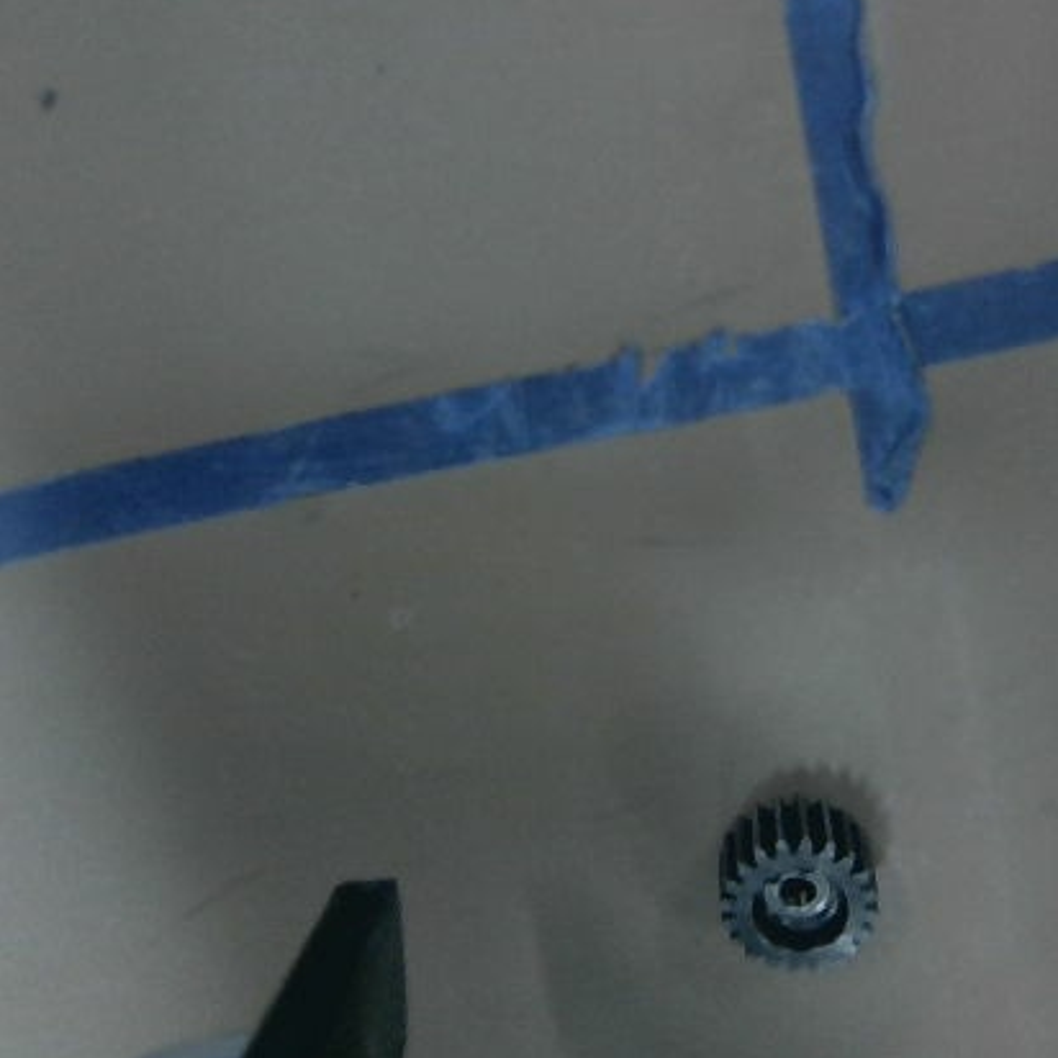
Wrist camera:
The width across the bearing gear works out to 2.1 cm.
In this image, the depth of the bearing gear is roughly 16.4 cm.
